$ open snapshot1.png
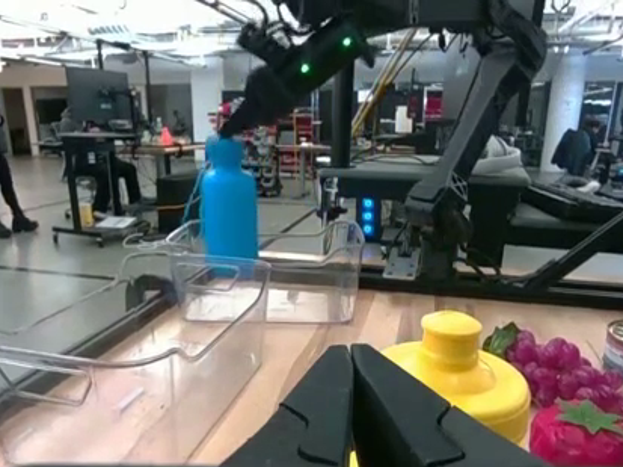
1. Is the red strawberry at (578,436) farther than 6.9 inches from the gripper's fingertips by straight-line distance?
Yes.
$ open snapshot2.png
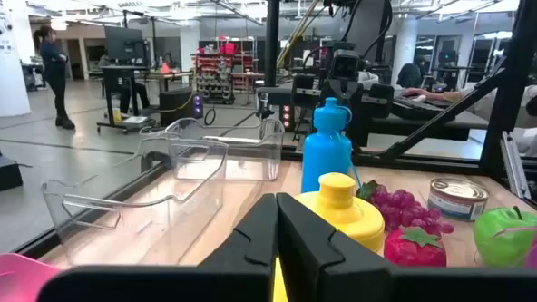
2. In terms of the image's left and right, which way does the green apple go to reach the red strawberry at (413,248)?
Left.
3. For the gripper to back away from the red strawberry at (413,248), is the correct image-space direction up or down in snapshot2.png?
Up.
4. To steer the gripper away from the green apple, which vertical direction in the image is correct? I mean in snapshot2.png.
Up.
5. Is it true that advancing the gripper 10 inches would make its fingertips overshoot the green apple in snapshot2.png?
Yes.
